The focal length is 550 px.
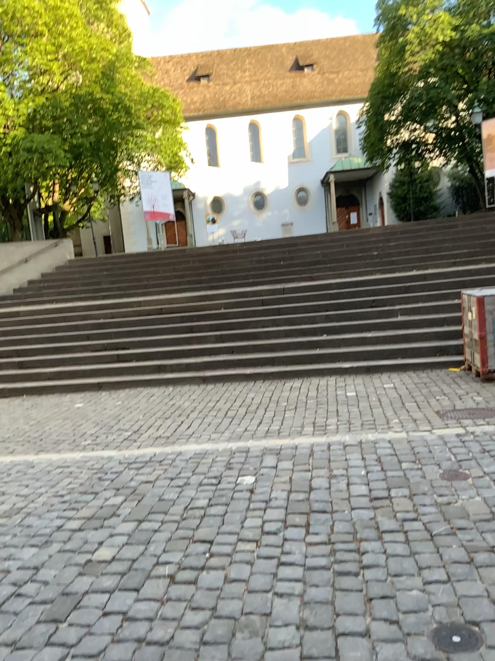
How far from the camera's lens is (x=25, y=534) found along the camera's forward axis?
130 inches

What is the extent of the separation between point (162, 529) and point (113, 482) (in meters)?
1.11

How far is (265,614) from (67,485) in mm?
2460

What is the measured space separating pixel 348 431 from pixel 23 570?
2.95m

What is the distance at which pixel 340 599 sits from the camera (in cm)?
229

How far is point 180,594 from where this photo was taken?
2.44 meters

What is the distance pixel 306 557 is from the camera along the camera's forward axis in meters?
2.69

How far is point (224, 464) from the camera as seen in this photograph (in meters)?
4.38

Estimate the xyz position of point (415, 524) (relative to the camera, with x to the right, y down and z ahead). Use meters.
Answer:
(0.92, 1.09, 2.97)

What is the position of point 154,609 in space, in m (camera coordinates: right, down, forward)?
(-0.39, 1.22, 2.35)

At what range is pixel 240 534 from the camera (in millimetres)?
3016

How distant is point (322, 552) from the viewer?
8.95 ft

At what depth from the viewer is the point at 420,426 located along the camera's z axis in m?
4.84

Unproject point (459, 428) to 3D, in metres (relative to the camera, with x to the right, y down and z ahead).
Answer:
(1.81, 0.90, 4.66)

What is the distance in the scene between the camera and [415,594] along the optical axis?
227 cm
